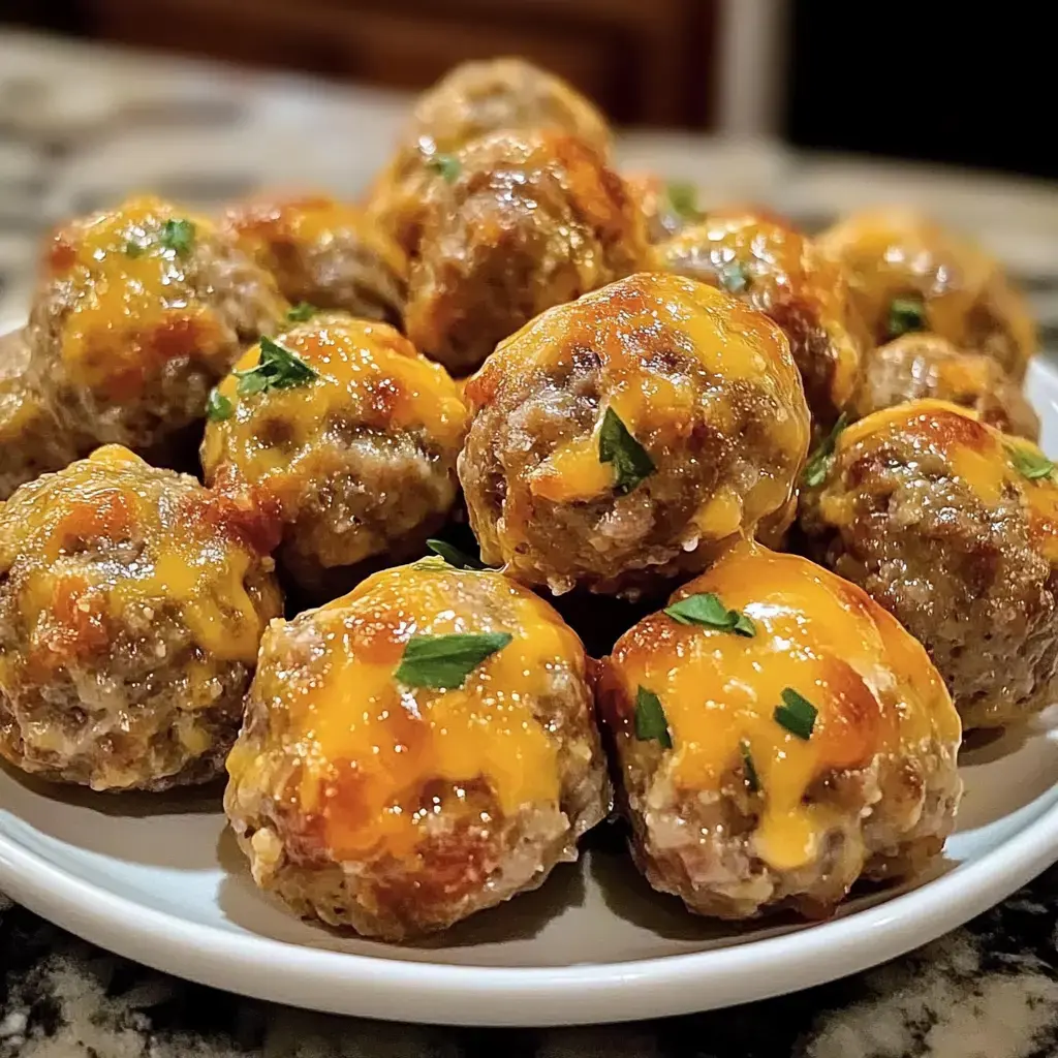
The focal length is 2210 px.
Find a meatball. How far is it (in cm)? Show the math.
Position in the image: (414, 752)
Edges: (256, 876), (570, 631)
Size in the image = √((570 − 256)² + (876 − 631)²) = 398 px
Physical size ≈ 4.2 cm
Distance from the camera = focal length × physical size / size in the image = 2210 × 4.2 / 398 = 23.3 cm
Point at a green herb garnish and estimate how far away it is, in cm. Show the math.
Position in the image: (446, 658)
Edges: (395, 674), (514, 636)
Size in the image = √((514 − 395)² + (674 − 636)²) = 125 px
Physical size ≈ 1.3 cm
Distance from the camera = focal length × physical size / size in the image = 2210 × 1.3 / 125 = 23.0 cm
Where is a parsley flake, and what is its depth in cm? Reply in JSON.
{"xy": [623, 453], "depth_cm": 24.1}
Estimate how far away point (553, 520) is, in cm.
24.4
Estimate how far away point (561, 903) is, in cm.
24.3
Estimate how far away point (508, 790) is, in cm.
23.0
